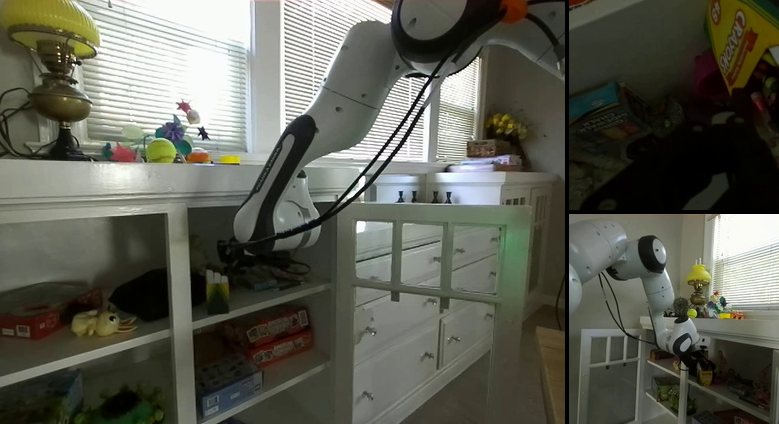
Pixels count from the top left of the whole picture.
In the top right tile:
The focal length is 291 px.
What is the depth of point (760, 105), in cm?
20.5
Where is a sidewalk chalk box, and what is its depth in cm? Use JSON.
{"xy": [589, 119], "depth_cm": 27.7}
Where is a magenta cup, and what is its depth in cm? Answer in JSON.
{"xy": [706, 77], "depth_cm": 27.6}
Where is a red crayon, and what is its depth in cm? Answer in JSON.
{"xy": [759, 104], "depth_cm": 20.5}
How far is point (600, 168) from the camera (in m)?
0.375
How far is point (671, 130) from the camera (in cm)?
30.3
